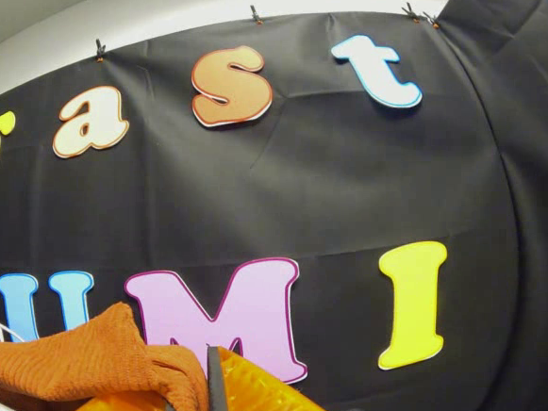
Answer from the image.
Range to the spot at (97, 104)? -> From where the picture was taken, the spot at (97, 104) is about 64 centimetres away.
delta depth the spot at (355, 74) vs the spot at (152, 281)? -> Compared with the spot at (152, 281), the spot at (355, 74) is farther from the lens by 15 centimetres.
Quick one: the spot at (157, 281) nearer the lens than the spot at (274, 111)? -> yes
